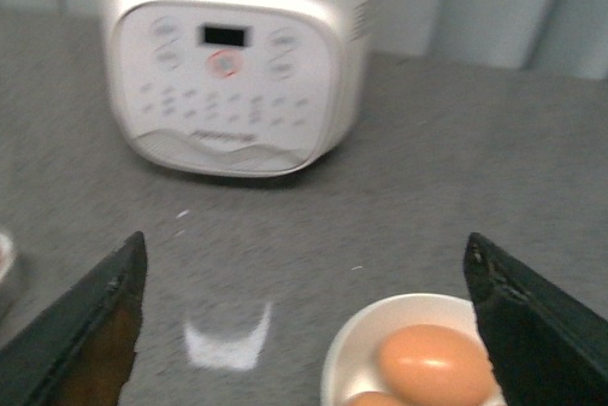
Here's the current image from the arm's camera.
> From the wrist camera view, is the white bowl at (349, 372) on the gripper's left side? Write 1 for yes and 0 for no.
0
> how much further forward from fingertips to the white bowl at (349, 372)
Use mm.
About 67 millimetres
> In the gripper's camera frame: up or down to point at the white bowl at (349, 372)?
Down
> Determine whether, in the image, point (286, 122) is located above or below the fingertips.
Above
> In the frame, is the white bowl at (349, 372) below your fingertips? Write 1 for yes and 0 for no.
1
